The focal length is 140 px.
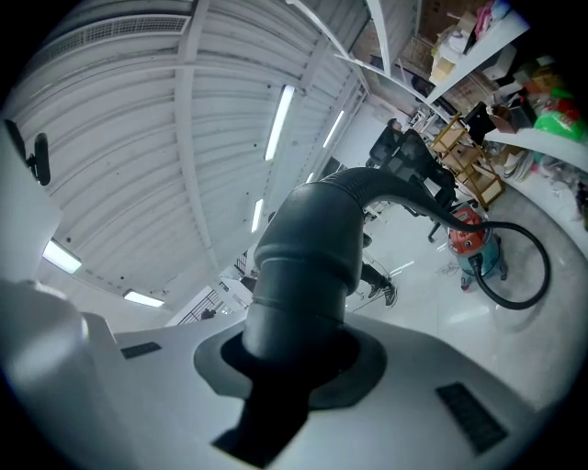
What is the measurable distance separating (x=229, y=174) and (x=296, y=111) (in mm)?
1717

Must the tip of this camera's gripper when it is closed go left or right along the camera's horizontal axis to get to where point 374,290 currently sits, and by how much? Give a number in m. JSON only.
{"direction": "right", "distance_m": 0.991}

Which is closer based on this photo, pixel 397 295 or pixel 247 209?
pixel 397 295

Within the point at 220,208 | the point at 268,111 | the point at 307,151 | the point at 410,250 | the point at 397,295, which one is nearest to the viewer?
the point at 397,295

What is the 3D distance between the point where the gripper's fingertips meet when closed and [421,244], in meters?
1.949

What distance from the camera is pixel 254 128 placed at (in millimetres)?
1890

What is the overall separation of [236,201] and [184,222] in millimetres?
1249

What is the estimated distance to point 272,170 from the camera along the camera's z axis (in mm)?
3194

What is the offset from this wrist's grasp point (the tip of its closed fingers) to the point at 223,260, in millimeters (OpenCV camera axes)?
(-2216, 657, 4160)

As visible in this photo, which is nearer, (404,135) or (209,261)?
(404,135)

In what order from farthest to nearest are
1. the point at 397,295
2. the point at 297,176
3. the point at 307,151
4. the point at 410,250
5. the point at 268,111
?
1. the point at 297,176
2. the point at 307,151
3. the point at 268,111
4. the point at 410,250
5. the point at 397,295

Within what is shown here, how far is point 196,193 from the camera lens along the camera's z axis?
5.527 ft

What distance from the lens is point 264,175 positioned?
10.388ft

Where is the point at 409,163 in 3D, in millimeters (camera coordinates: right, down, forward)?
(938, -598, 839)

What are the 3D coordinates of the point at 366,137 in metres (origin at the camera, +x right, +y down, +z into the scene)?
(2.622, -3.586, 3.943)

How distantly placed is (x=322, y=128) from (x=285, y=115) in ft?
8.830

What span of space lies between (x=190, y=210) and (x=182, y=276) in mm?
1842

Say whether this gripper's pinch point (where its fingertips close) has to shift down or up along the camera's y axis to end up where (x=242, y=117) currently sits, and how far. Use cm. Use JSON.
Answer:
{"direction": "up", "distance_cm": 178.4}

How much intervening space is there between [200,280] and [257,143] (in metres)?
3.948

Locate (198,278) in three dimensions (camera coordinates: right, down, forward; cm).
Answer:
(-273.8, 118.2, 359.0)

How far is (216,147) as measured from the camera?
1625 millimetres

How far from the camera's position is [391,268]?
1575mm

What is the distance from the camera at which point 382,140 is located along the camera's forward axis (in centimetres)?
81.9

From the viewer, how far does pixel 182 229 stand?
210.7 centimetres

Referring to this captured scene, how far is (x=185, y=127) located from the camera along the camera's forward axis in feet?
3.127

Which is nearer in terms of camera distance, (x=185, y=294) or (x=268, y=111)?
(x=268, y=111)

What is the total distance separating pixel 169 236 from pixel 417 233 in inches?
148.42
